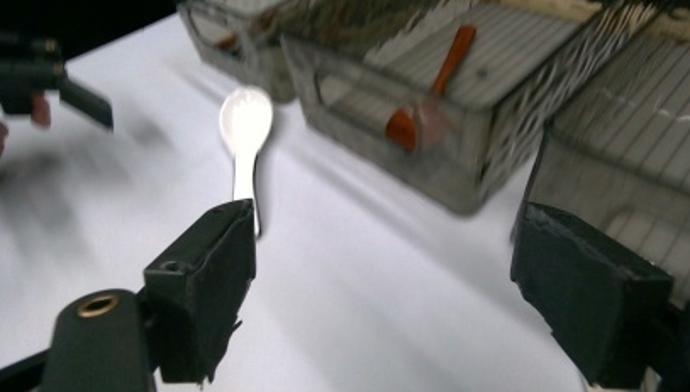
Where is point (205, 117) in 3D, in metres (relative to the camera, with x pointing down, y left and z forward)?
(-0.068, 0.120, 0.318)

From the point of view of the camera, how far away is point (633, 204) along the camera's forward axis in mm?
125

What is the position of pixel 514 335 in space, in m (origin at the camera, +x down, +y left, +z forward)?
(0.063, -0.076, 0.165)

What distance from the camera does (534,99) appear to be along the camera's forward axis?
18.2 centimetres

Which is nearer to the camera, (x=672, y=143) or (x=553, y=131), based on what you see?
(x=553, y=131)

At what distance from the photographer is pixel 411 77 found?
30.8 centimetres

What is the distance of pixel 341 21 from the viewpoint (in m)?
0.268

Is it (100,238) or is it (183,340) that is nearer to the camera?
(183,340)

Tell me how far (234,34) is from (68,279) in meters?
0.204

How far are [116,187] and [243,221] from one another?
0.801ft

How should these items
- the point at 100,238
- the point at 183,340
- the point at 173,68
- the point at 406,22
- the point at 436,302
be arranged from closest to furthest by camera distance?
1. the point at 183,340
2. the point at 436,302
3. the point at 100,238
4. the point at 406,22
5. the point at 173,68

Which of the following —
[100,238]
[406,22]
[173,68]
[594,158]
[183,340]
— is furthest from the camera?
[173,68]

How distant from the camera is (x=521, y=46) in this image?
0.311 metres

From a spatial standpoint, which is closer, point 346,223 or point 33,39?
point 346,223

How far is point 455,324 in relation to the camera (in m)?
0.172

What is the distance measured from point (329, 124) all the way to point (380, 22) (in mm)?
107

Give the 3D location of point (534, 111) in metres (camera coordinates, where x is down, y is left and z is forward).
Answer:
(-0.044, -0.100, 0.191)

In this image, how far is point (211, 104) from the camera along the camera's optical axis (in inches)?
13.06

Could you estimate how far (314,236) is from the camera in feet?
0.716

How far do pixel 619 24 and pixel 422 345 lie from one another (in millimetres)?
224

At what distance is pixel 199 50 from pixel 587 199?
367mm

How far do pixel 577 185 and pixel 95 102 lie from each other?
0.983 feet

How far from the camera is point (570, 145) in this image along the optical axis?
13.0 cm
